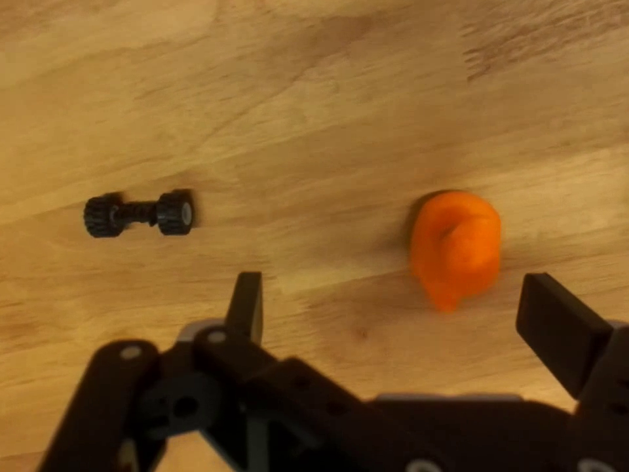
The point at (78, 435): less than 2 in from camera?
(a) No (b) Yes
a

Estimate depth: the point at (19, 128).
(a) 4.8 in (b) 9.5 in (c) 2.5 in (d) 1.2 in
b

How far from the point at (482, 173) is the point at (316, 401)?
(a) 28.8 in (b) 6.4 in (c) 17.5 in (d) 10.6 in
b

